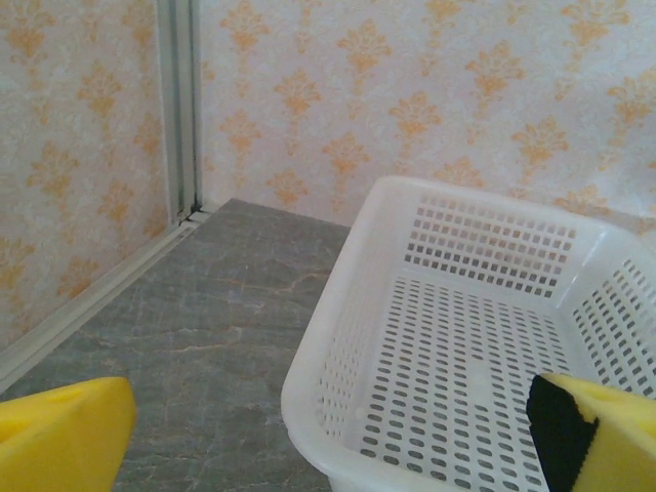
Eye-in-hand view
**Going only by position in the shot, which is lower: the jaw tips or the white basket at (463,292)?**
the jaw tips

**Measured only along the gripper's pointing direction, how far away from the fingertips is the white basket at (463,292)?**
31.4 centimeters

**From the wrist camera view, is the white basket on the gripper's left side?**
no

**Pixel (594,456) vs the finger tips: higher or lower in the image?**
lower

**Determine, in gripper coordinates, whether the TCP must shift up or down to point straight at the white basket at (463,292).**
down

